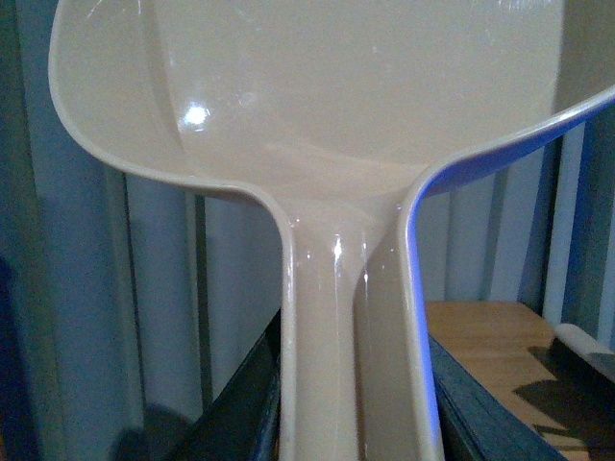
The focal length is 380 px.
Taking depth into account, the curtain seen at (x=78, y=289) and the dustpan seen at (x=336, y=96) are 0.66 m apart.
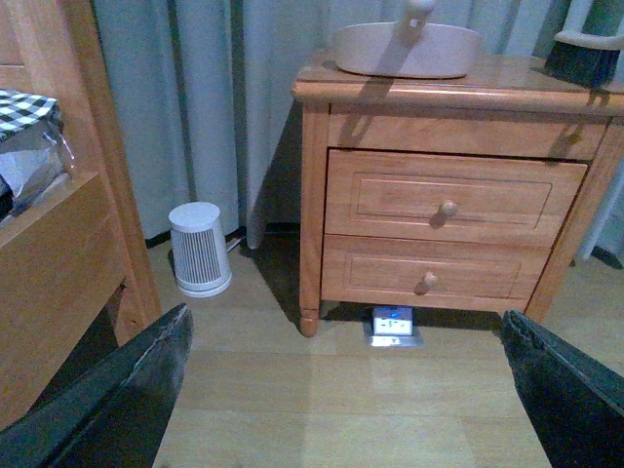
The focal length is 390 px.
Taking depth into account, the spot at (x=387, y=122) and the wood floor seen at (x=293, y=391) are 0.49 m apart.
